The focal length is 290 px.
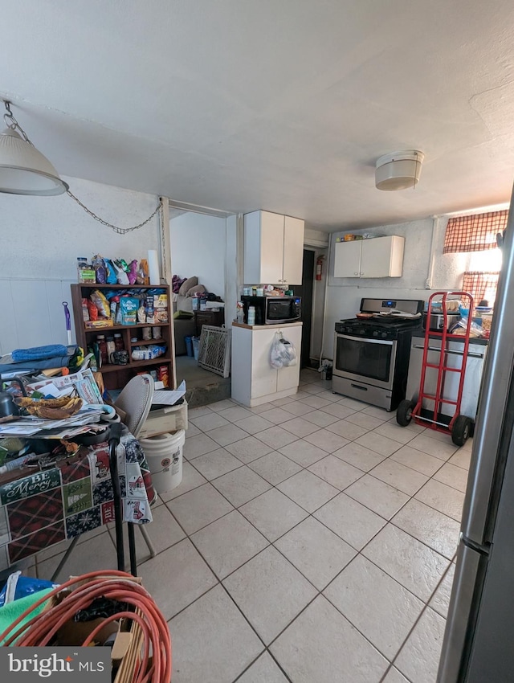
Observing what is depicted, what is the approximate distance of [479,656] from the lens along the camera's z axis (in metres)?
0.59

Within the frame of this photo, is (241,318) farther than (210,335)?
No

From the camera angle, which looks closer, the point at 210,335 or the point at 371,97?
the point at 371,97

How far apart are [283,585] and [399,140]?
7.88 ft

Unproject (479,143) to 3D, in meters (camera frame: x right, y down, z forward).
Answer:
(1.29, -1.14, 1.66)

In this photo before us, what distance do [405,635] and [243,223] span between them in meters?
3.49

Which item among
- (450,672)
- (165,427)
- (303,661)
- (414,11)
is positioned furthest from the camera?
(165,427)

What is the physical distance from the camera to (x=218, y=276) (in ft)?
15.3

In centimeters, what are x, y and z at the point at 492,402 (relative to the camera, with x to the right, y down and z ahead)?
(46, 12, 56)

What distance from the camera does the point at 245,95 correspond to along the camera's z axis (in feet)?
4.21

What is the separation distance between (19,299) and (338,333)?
3208 mm

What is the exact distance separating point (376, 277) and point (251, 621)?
3.65m

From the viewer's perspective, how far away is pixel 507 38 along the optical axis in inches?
38.4

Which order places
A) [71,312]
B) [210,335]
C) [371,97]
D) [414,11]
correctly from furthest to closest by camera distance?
1. [210,335]
2. [71,312]
3. [371,97]
4. [414,11]

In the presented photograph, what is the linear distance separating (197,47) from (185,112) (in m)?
0.41

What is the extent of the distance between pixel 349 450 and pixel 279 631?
1481 millimetres

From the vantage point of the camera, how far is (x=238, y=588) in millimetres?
1311

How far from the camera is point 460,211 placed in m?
3.06

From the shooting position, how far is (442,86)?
47.3 inches

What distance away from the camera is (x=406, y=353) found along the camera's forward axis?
3219 millimetres

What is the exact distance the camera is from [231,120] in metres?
1.48

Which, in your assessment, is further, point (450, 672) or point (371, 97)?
point (371, 97)

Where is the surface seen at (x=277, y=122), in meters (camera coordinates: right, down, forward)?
(0.11, -1.13, 1.48)
